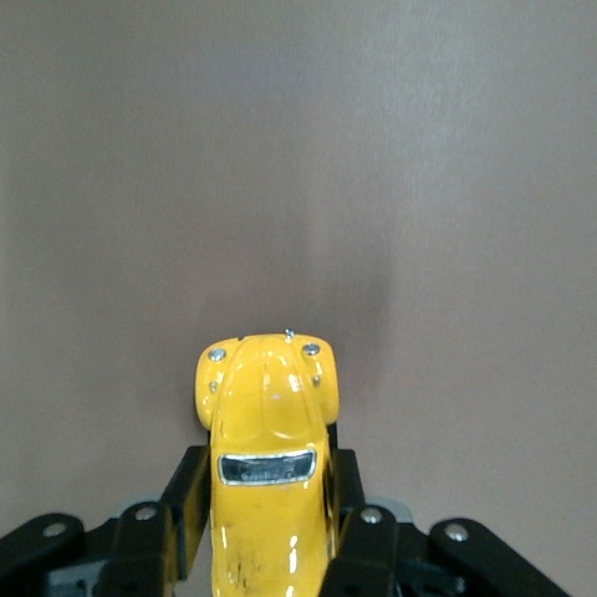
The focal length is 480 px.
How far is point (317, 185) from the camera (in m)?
0.178
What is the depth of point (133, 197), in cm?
17.7
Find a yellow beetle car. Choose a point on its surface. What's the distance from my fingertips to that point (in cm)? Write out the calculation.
Where the fingertips would meet: at (273, 475), depth: about 16.4 cm
Yellow beetle car: at (265, 388), depth: about 14.6 cm
Ahead = object depth - fingertip depth = 14.6 - 16.4 = -1.8 cm
Right of the fingertips: about -0.1 cm
Down from the fingertips: about -3.3 cm
Straight-line distance = sqrt(ahead^2 + right^2 + down^2) = sqrt((-1.8)^2 + (-0.1)^2 + (-3.3)^2) = 3.8 cm
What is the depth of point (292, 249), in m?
0.179
